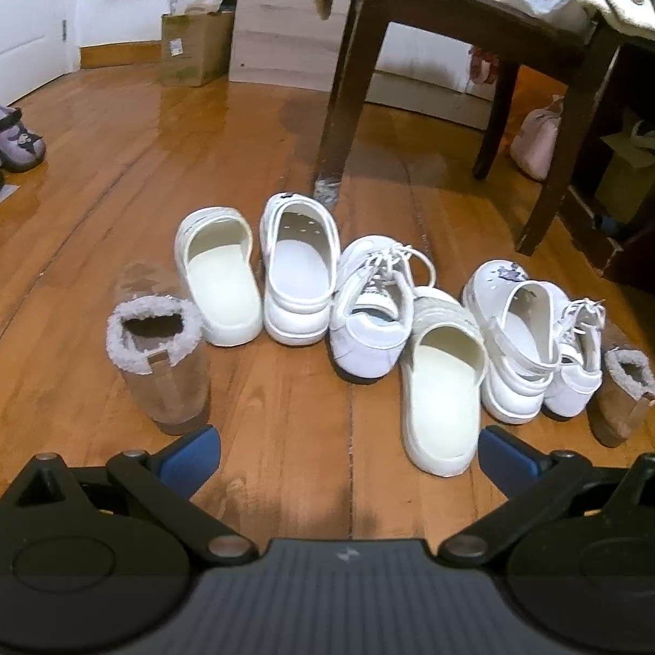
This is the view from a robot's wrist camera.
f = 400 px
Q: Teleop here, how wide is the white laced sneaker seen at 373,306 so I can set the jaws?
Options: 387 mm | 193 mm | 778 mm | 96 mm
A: 96 mm
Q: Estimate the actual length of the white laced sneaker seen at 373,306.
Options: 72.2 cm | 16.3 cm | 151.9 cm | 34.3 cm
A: 16.3 cm
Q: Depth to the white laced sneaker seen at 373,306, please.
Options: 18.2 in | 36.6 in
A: 18.2 in
